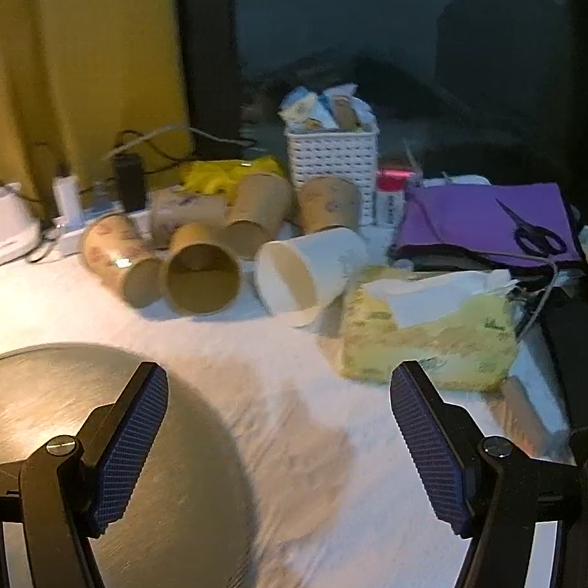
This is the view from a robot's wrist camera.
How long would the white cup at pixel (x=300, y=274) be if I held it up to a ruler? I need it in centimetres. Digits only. 9.1
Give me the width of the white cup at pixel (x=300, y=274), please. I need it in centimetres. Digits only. 6.1
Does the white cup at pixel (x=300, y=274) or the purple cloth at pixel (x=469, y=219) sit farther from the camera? purple cloth
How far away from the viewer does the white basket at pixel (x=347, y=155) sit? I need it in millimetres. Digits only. 420
